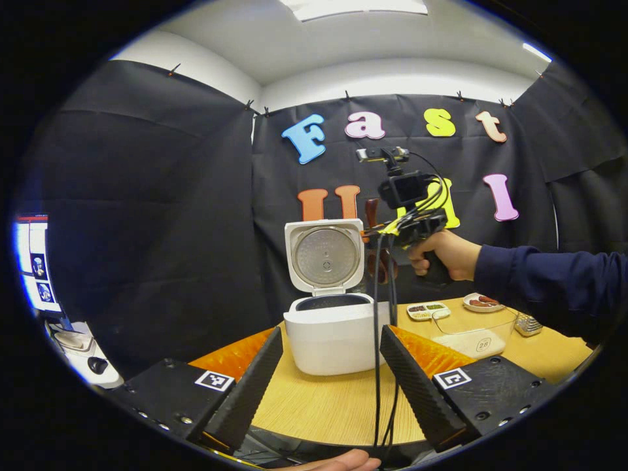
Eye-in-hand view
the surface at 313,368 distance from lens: 33.9 centimeters.
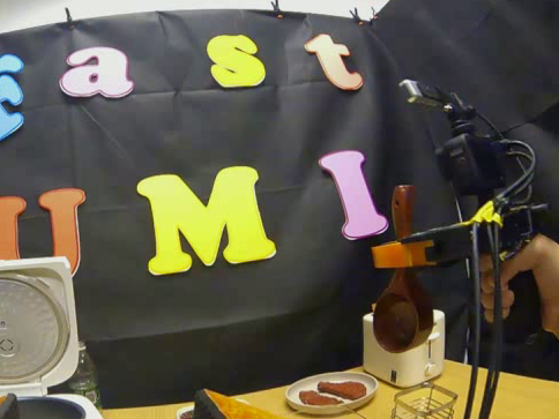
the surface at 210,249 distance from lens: 90.5 centimeters.
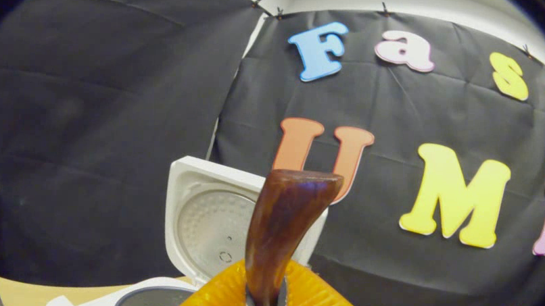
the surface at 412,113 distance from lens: 58.9 centimeters.
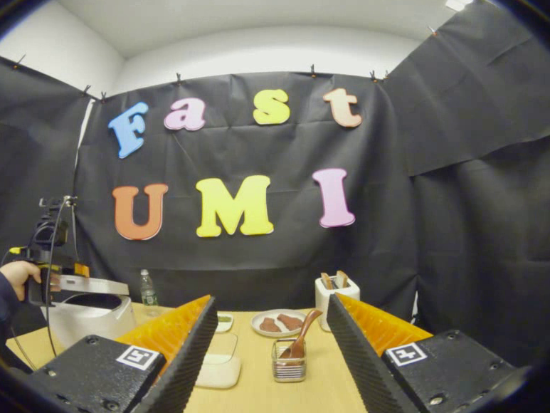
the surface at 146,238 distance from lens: 96.7 centimeters.
